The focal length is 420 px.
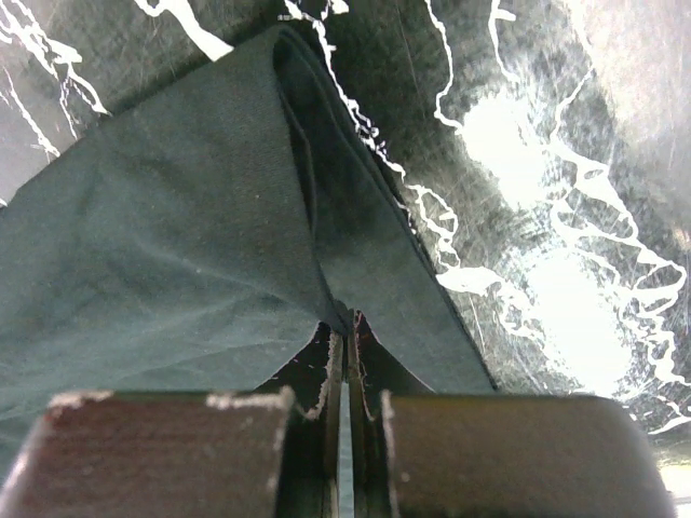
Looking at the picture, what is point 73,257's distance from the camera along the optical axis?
0.195 m

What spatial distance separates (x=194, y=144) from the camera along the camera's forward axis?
151 millimetres

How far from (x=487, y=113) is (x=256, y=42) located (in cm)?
7.9

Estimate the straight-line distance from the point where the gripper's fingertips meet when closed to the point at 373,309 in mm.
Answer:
54

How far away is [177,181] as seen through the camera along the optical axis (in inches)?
6.25

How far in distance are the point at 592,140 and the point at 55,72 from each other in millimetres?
192

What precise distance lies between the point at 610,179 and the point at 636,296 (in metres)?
0.063

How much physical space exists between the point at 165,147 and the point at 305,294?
0.244 ft

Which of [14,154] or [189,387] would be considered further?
[189,387]

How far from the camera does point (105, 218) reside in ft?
0.587

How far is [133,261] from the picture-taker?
18.9 cm

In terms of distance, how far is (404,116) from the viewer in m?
0.146

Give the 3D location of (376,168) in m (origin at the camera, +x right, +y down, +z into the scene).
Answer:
(0.010, -0.036, 0.159)

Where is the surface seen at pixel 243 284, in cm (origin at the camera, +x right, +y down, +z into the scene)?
(-4.6, 0.9, 18.4)

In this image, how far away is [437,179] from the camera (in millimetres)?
160

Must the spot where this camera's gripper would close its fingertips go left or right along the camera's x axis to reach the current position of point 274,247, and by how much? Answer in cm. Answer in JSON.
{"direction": "left", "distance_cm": 2.6}

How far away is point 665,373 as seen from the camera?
210mm

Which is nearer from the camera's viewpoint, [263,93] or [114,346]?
[263,93]

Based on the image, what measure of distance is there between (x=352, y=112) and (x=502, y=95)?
5.0 centimetres

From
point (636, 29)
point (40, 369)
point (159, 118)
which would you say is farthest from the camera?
point (40, 369)

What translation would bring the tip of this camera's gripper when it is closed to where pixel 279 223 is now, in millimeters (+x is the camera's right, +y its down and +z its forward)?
(-24, -34, 5)

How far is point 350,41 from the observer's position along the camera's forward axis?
13.4 cm

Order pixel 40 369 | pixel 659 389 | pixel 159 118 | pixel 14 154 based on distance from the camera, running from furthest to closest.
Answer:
pixel 40 369 → pixel 659 389 → pixel 14 154 → pixel 159 118

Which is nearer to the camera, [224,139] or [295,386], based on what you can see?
[295,386]

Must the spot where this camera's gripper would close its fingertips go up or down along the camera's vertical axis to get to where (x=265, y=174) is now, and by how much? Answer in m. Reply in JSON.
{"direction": "up", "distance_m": 0.051}

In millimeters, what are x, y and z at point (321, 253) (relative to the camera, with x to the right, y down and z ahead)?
(-12, -5, 182)

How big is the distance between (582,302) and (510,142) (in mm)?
87
